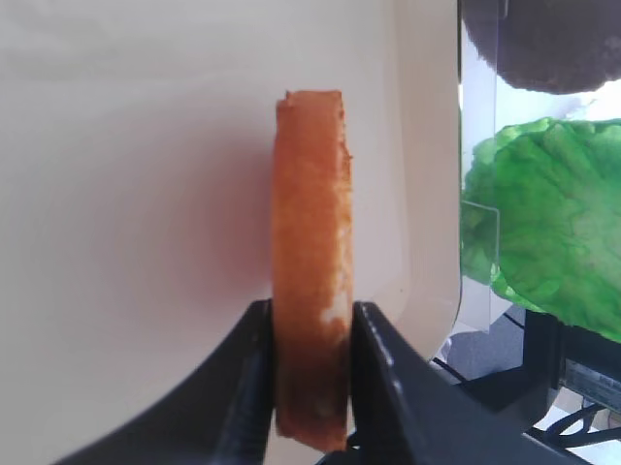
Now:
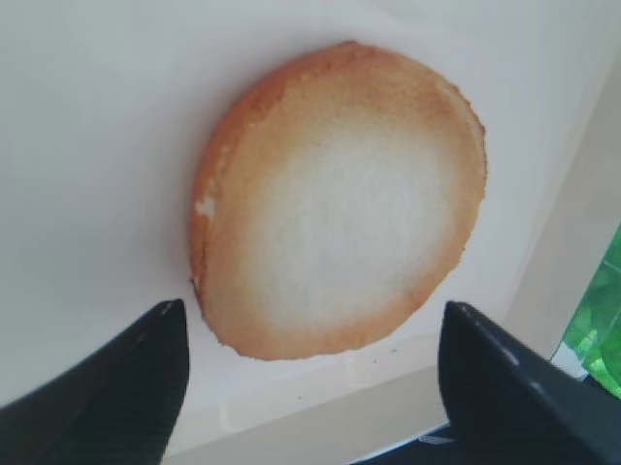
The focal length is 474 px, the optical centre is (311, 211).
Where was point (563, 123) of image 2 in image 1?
[377, 105]
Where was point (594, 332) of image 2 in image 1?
[493, 265]
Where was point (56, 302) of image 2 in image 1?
out of view
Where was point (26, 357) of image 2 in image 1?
out of view
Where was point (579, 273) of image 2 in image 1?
[450, 223]
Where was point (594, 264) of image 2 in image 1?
[457, 211]
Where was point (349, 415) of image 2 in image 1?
hidden
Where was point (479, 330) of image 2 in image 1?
on the gripper
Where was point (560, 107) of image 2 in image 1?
[367, 94]
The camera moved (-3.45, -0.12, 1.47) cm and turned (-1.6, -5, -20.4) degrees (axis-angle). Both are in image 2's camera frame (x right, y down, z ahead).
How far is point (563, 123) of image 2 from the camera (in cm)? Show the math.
Same point in image 1: (377, 105)
Lens distortion: small
With the camera's turn undone = (377, 105) rotated by (1.6, 5, 20.4) degrees = (456, 127)
Disparity in x = 456 − 563 = -107 px
Pixels from centre = 456 − 311 = 145 px
Depth = (focal length × move right − pixels from centre × move ahead) / disparity = (474 × (-3.45) − 145 × 1.47) / (-107) = (-1635.3 − 213.15) / (-107) = -1848.45 / (-107) = 17.3 cm
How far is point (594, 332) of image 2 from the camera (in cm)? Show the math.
Same point in image 1: (493, 265)
Lens distortion: small
With the camera's turn undone = (493, 265) rotated by (1.6, 5, 20.4) degrees = (511, 323)
Disparity in x = 511 − 594 = -83 px
Pixels from centre = 511 − 311 = 200 px
Depth = (focal length × move right − pixels from centre × move ahead) / disparity = (474 × (-3.45) − 200 × 1.47) / (-83) = (-1635.3 − 294) / (-83) = -1929.3 / (-83) = 23.2 cm
